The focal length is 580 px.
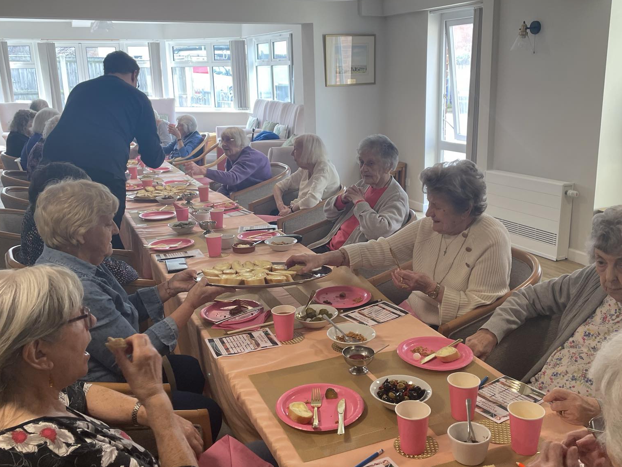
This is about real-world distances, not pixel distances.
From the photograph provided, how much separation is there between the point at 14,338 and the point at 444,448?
2.98 feet

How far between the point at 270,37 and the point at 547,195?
6456 millimetres

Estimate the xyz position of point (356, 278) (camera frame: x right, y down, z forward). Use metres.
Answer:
(0.19, 0.19, 2.41)

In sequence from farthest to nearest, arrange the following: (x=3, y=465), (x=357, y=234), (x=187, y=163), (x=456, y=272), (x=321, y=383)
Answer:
(x=187, y=163) → (x=357, y=234) → (x=456, y=272) → (x=321, y=383) → (x=3, y=465)

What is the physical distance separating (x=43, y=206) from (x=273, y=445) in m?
1.17

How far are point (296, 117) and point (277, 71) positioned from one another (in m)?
2.13

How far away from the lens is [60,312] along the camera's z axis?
118 centimetres

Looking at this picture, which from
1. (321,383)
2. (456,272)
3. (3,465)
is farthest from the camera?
(456,272)

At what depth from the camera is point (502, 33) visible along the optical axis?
17.7ft

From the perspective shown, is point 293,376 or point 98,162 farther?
point 98,162

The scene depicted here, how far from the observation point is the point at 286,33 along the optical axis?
31.0 feet

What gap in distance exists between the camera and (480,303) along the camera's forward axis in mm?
2160

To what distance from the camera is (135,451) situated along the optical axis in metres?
1.24

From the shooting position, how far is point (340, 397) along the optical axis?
1.48 metres

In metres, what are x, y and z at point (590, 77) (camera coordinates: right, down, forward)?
(2.25, -1.25, 4.61)

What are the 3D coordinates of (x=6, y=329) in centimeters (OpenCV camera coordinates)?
(-57, 18, 111)

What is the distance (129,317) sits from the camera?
2070 millimetres

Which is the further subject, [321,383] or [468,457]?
[321,383]

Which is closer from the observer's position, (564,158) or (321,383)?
(321,383)

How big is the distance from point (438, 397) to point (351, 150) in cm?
621

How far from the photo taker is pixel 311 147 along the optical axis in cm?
414

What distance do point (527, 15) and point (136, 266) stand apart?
398cm

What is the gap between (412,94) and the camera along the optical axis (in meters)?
6.91
